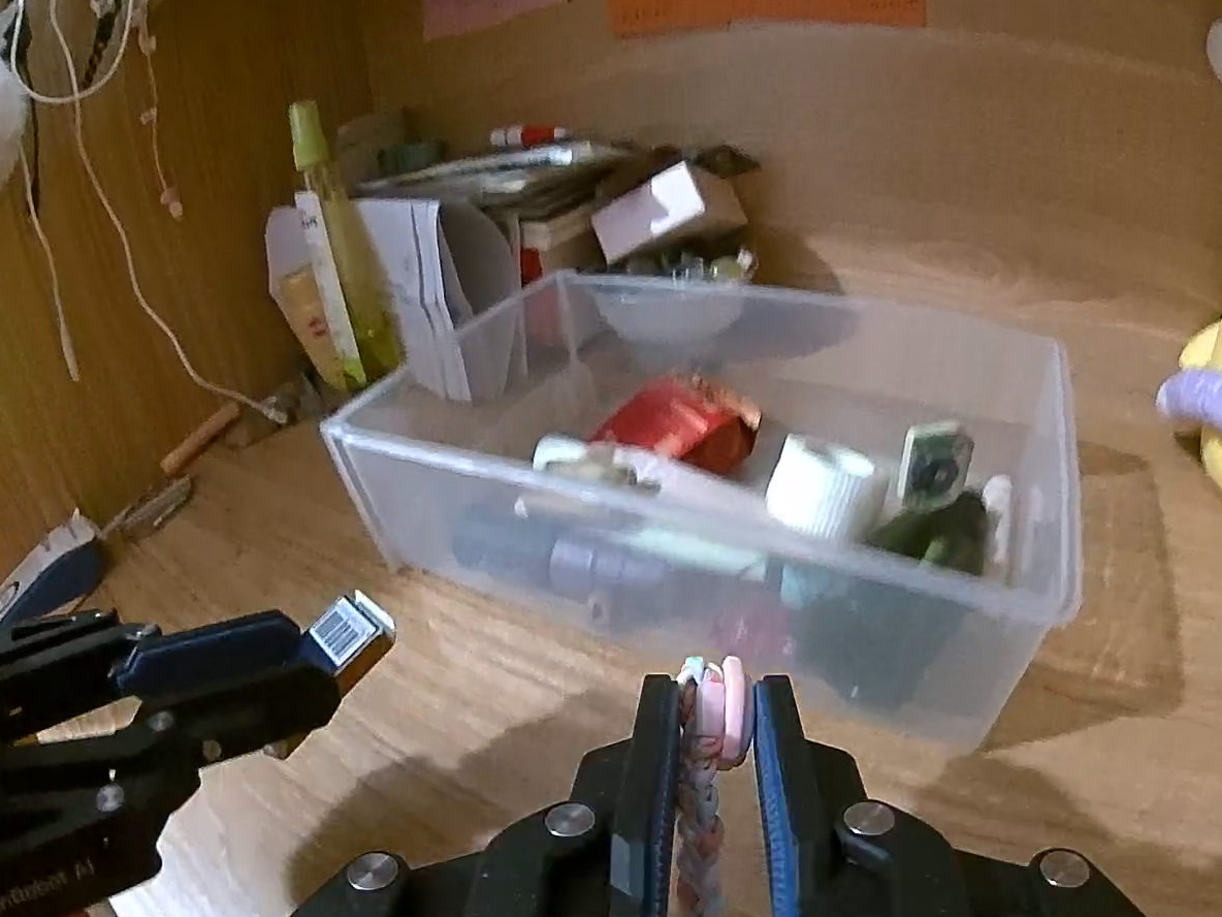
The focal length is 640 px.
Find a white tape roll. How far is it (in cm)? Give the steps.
Location: (825, 491)
Opposite edges: (774, 471), (879, 510)
Apparent span = √((879 − 774)² + (510 − 471)²) = 112 px
Physical span ≈ 4.0 cm
Depth = focal length × physical span ÷ apparent span = 640 × 4.0 ÷ 112 = 22.9 cm
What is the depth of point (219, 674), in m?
0.13
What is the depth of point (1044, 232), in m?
0.31
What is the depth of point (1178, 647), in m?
0.20
